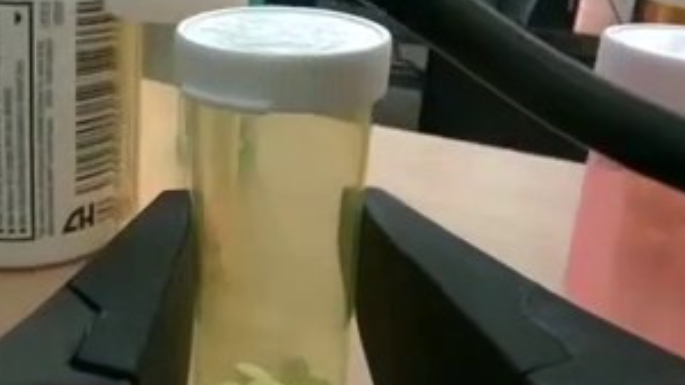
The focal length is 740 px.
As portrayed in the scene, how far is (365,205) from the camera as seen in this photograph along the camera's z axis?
0.10m

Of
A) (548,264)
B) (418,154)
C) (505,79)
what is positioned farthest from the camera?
(418,154)

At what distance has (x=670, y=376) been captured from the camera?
0.214ft

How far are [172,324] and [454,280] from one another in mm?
29

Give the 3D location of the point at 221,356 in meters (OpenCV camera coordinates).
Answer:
(-0.016, 0.021, 0.098)

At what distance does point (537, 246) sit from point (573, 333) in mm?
118

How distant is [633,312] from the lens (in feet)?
0.40

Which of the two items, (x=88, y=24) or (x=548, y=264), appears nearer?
(x=88, y=24)

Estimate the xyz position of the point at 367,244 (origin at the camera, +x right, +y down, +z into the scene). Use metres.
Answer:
(0.003, 0.007, 0.102)

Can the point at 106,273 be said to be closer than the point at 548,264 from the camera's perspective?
Yes

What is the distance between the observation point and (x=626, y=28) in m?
0.11

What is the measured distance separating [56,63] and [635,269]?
101 millimetres

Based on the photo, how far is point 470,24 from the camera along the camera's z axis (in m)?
0.07

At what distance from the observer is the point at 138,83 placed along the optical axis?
0.473 ft

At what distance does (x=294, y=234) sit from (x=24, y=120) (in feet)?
0.23

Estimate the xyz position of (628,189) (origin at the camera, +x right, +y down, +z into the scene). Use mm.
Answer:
(41, -1, 117)

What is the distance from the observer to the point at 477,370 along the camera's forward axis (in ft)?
0.24

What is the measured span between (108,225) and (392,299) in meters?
0.08

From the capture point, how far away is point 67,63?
0.423ft

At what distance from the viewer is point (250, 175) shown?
87 millimetres

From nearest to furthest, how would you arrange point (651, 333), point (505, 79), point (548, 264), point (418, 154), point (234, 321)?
point (505, 79) → point (234, 321) → point (651, 333) → point (548, 264) → point (418, 154)

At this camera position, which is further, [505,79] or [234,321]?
[234,321]
